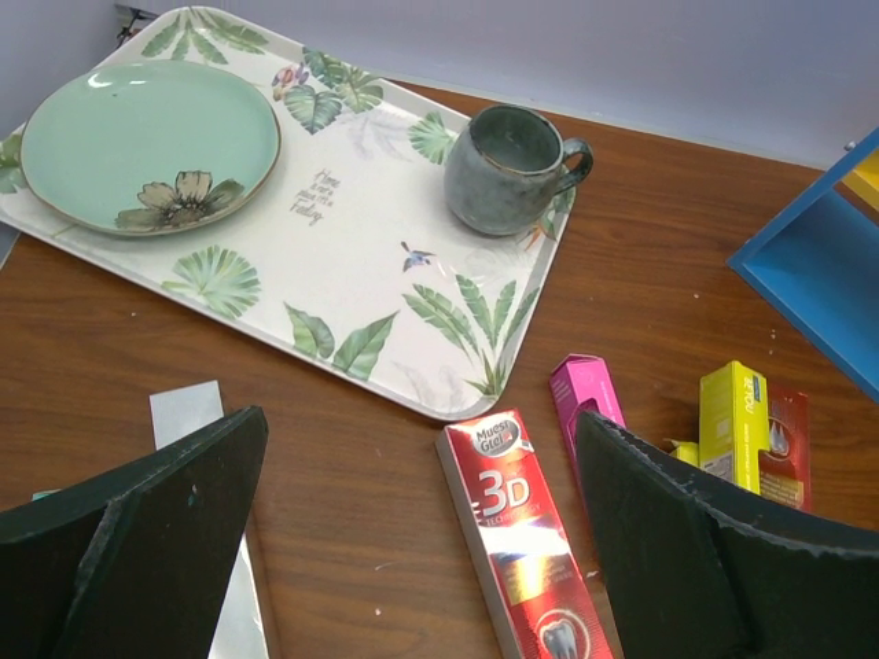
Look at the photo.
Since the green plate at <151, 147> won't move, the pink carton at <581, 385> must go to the left in the image to meet it.
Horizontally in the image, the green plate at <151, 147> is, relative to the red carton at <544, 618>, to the left.
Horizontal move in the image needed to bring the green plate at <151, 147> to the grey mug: right.
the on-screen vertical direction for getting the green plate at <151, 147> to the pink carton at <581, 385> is down
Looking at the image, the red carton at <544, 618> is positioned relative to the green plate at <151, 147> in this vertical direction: down.
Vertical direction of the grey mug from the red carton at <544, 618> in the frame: up
